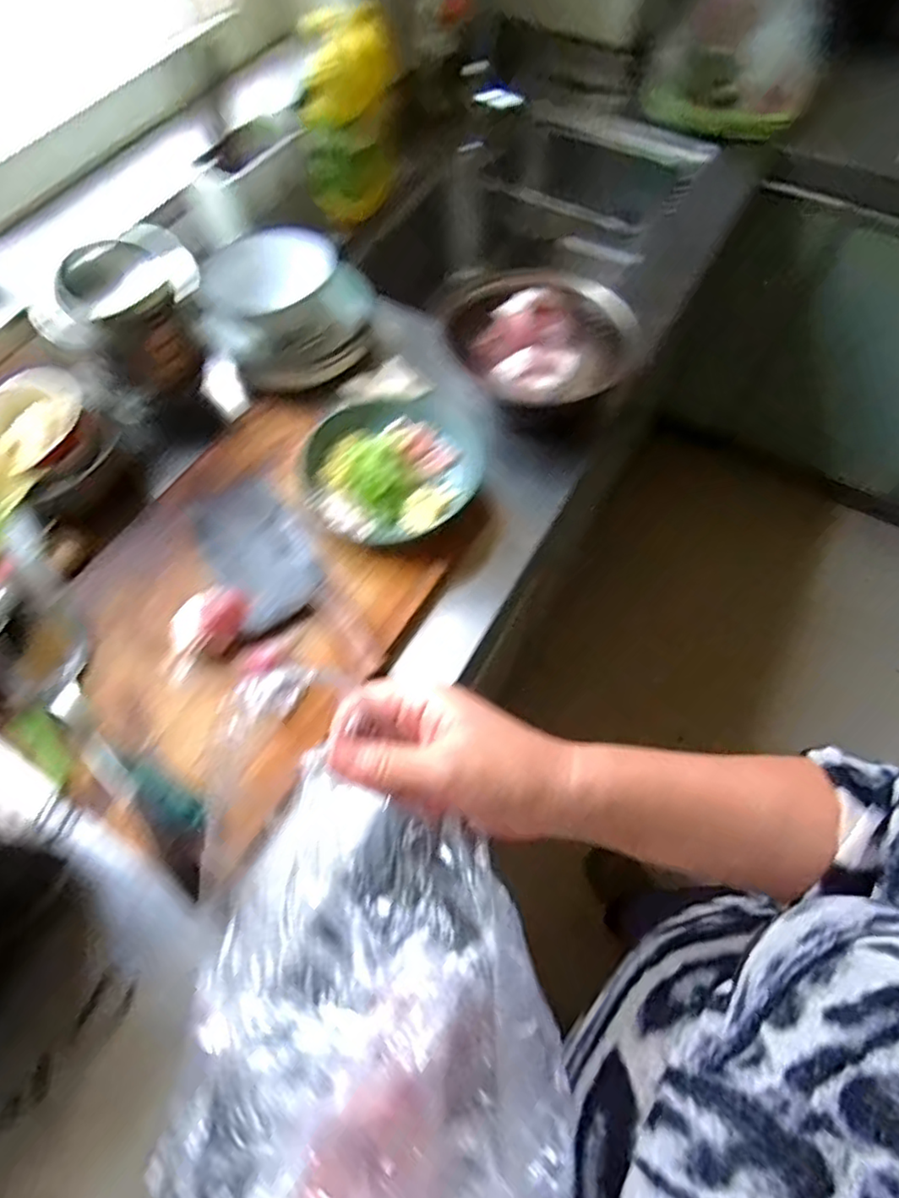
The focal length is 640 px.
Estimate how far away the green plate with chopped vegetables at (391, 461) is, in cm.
71.2
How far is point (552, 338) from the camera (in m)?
0.781
